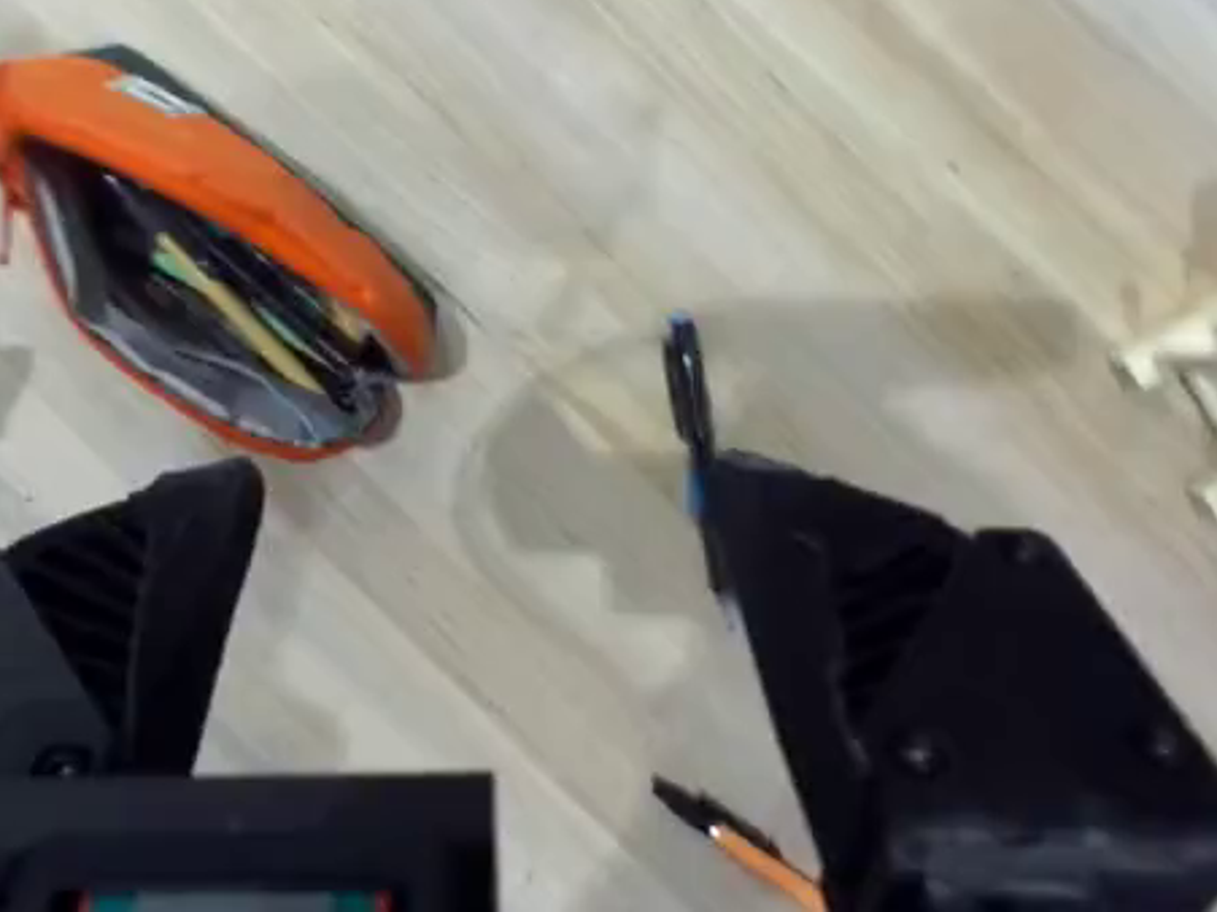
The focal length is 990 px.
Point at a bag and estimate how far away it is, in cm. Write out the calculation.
Pixel: (246, 306)
Edges: (105, 354), (264, 149)
Size in the image = sqrt((264 - 105)^2 + (354 - 149)^2) = 259 px
True size: about 10.9 cm
Depth = focal length * true size / size in the image = 990 * 10.9 / 259 = 41.7 cm
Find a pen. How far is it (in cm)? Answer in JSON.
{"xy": [740, 840], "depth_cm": 45.9}
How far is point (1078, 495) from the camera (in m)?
0.433
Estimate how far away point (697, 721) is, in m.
0.466
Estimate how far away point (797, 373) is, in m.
0.447
